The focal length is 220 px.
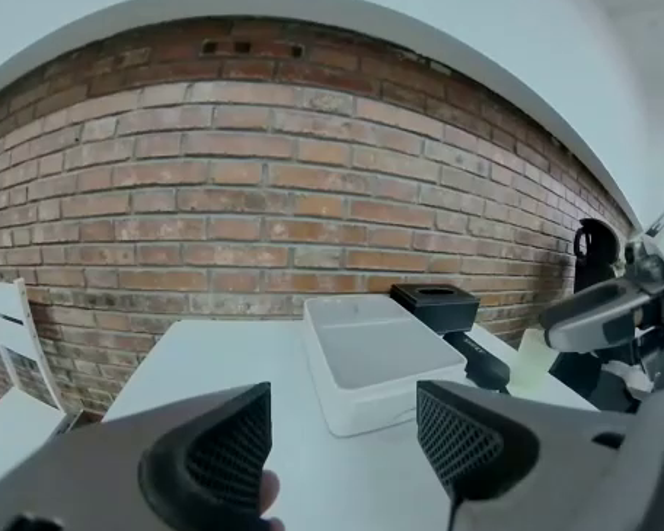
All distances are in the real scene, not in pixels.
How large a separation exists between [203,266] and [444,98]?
0.72m

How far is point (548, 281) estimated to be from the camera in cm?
70.9

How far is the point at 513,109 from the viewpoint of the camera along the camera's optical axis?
0.49 metres

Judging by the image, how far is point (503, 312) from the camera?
67.5 centimetres

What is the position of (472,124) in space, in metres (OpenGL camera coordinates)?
(0.380, 0.395, -0.483)

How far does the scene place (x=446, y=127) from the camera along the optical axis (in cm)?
47.4

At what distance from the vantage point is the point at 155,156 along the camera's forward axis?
1.212ft

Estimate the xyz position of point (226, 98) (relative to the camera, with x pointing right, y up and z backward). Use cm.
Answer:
(-22.0, 34.6, -37.2)

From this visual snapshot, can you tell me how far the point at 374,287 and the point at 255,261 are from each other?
29.0 centimetres

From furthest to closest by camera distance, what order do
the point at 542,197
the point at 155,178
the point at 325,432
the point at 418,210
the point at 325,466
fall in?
the point at 542,197, the point at 418,210, the point at 155,178, the point at 325,432, the point at 325,466

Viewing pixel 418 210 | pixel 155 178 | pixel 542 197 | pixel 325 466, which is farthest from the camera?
pixel 542 197

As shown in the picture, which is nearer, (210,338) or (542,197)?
(210,338)

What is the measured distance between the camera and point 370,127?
1.458ft

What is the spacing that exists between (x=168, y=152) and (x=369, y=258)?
503 mm

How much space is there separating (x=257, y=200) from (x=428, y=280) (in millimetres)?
473

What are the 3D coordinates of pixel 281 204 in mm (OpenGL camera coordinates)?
(-105, 129, -450)

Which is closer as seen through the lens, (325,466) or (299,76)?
(325,466)

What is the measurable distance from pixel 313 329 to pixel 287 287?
0.19 metres

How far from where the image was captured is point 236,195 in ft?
1.40

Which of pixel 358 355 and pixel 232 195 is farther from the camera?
pixel 232 195

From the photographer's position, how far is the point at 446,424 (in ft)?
0.20

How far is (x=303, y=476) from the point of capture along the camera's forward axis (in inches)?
6.94

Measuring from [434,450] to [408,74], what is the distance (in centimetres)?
66.1
